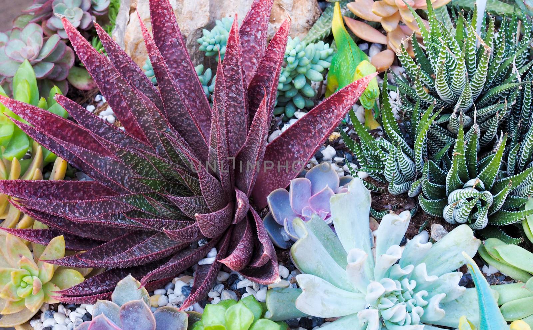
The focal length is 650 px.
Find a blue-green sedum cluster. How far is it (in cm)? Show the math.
Position in the image: (301, 75)
Endpoints: (285, 117), (319, 41)
Apparent size = sqrt((319 - 285)^2 + (117 - 41)^2) = 83 px
True size ≈ 6.1 cm
Distance = focal length * true size / apparent size = 650 * 6.1 / 83 = 47.8 cm
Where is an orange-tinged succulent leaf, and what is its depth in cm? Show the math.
Position in the image: (365, 31)
Endpoints: (344, 20), (386, 42)
Apparent size = sqrt((386 - 344)^2 + (42 - 20)^2) = 47 px
True size ≈ 3.8 cm
Distance = focal length * true size / apparent size = 650 * 3.8 / 47 = 52.6 cm
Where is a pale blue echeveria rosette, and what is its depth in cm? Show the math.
Position in the image: (302, 201)
Endpoints: (268, 232), (336, 172)
Apparent size = sqrt((336 - 268)^2 + (232 - 172)^2) = 91 px
True size ≈ 5.7 cm
Distance = focal length * true size / apparent size = 650 * 5.7 / 91 = 40.7 cm
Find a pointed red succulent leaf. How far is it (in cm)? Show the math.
Position in the image: (175, 99)
Endpoints: (139, 17), (202, 155)
Apparent size = sqrt((202 - 139)^2 + (155 - 17)^2) = 152 px
True size ≈ 9.6 cm
Distance = focal length * true size / apparent size = 650 * 9.6 / 152 = 41.1 cm
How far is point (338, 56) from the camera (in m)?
0.486
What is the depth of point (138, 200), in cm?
39.4
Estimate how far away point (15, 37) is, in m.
0.523
